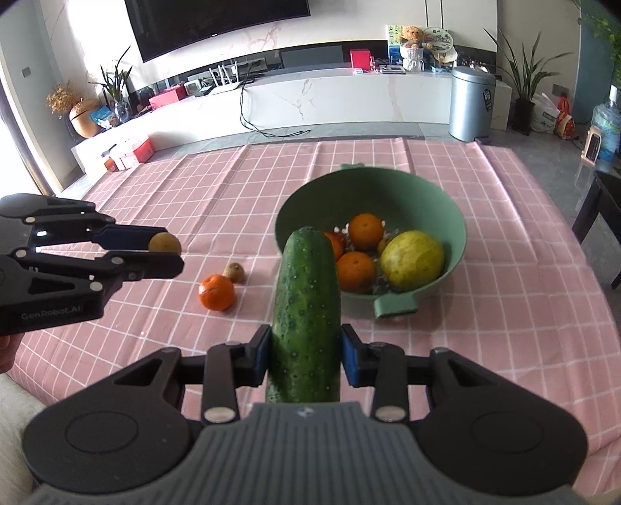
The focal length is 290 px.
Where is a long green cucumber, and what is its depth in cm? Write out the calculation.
Pixel: (306, 310)
Edges: (273, 314), (340, 316)
Apparent span = √((340 − 273)² + (316 − 314)²) = 67 px
True span ≈ 3.1 cm
Distance = focal length × true span / apparent span = 290 × 3.1 / 67 = 13.4 cm
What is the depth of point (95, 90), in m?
1.656
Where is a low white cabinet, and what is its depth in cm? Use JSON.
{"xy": [349, 101], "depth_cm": 150.6}
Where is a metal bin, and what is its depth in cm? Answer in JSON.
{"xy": [471, 103], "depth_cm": 114.7}
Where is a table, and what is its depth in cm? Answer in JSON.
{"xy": [523, 310], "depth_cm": 26.4}
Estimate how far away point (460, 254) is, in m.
0.238
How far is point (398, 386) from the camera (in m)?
0.068
